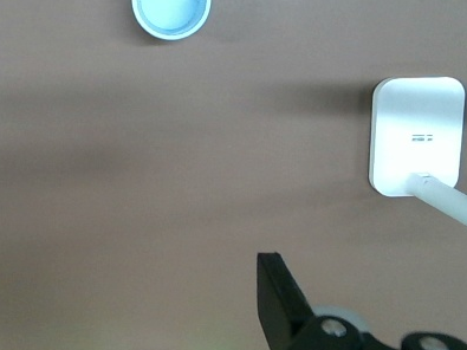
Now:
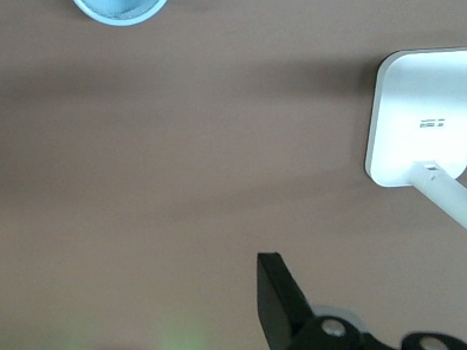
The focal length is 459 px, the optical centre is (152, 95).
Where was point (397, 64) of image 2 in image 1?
[388, 86]
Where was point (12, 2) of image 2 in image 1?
[85, 31]
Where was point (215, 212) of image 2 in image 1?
[240, 216]
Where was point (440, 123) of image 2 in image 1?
[429, 138]
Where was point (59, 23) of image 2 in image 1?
[119, 48]
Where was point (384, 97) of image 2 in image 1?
[379, 114]
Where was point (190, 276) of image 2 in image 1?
[218, 280]
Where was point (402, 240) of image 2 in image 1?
[409, 253]
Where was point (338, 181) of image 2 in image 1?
[347, 192]
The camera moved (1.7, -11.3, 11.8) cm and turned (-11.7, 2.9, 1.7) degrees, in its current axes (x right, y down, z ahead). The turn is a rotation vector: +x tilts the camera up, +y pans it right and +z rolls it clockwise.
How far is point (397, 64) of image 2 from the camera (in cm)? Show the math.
In image 1: (388, 86)
Lens distortion: small
Corrected for the turn = (388, 86) rotated by (11.7, -2.9, -1.7) degrees = (363, -15)
Shift in y = -15 - 64 = -79 px
Pixels from centre = -15 - 95 = -110 px
Depth = (focal length * move down - pixels from centre * move ahead) / shift = (459 * (-11.3) - (-110) * 11.8) / (-79) = (-5186.7 - (-1298)) / (-79) = -3888.7 / (-79) = 49.2 cm
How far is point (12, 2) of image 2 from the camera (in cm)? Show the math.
In image 1: (85, 31)
Lens distortion: small
Corrected for the turn = (85, 31) rotated by (11.7, -2.9, -1.7) degrees = (53, -67)
Shift in y = -67 - 2 = -69 px
Pixels from centre = -67 - 95 = -162 px
Depth = (focal length * move down - pixels from centre * move ahead) / shift = (459 * (-11.3) - (-162) * 11.8) / (-69) = (-5186.7 - (-1911.6)) / (-69) = -3275.1 / (-69) = 47.5 cm
